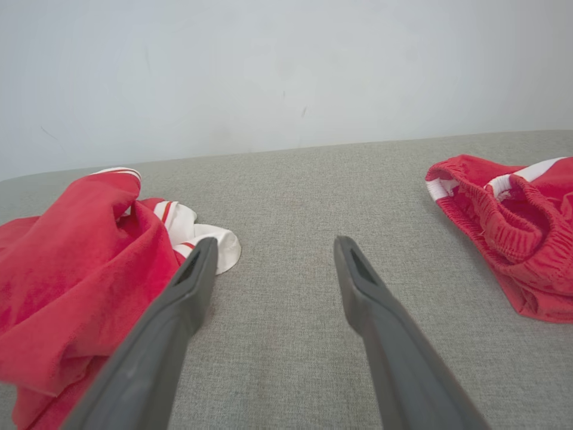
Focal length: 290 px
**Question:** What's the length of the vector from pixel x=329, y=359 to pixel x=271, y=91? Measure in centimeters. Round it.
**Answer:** 46 centimeters

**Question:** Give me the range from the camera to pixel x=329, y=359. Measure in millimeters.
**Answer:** 176 millimeters

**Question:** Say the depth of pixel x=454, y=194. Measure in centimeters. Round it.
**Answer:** 24 centimeters

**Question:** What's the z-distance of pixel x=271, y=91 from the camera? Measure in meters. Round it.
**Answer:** 0.52 meters

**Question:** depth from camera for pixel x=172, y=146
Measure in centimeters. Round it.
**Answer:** 61 centimeters

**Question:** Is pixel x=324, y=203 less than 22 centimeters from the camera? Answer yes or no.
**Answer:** No

